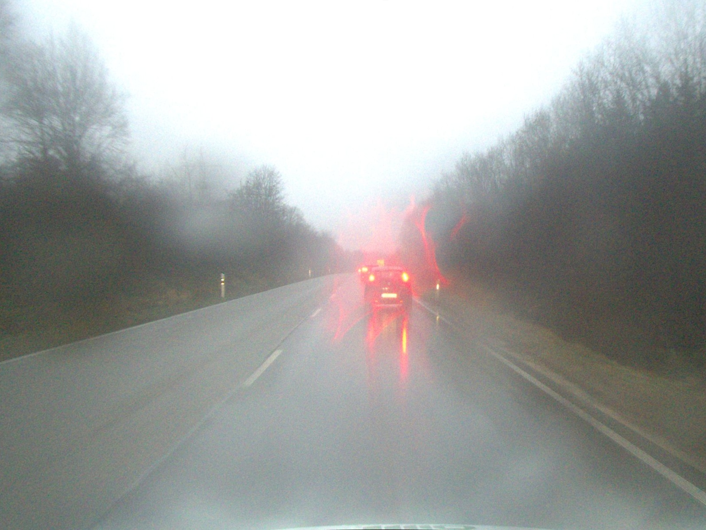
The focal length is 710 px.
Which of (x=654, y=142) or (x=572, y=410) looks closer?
(x=572, y=410)

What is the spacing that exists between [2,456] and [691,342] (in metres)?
14.5

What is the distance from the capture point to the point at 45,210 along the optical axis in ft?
76.7

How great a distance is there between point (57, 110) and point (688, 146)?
70.9 ft

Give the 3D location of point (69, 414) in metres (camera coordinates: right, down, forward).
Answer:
(-2.93, 1.47, 7.50)

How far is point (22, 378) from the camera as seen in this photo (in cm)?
986

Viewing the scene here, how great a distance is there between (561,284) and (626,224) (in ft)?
13.2

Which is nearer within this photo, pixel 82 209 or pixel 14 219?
pixel 14 219

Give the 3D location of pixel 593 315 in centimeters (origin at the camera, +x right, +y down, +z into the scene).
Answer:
(788, 157, 2308)

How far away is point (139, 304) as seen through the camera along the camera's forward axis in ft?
86.8

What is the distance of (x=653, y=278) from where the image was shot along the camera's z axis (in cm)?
1997

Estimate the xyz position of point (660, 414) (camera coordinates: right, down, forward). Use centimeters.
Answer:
(330, 152, 751)

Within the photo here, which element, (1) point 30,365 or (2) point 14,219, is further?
(2) point 14,219

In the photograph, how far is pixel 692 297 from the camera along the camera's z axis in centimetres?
1749

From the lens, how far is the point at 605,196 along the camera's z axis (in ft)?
70.7

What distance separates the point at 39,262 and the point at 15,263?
1.03m

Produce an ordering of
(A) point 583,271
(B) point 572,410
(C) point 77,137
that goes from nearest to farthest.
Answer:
1. (B) point 572,410
2. (A) point 583,271
3. (C) point 77,137

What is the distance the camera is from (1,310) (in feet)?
57.4

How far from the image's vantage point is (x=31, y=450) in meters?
6.10

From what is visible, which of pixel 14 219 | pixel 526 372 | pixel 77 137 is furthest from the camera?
pixel 77 137

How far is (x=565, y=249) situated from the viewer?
25.0m

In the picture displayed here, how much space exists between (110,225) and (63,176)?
107 inches

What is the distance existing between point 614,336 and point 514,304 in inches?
498
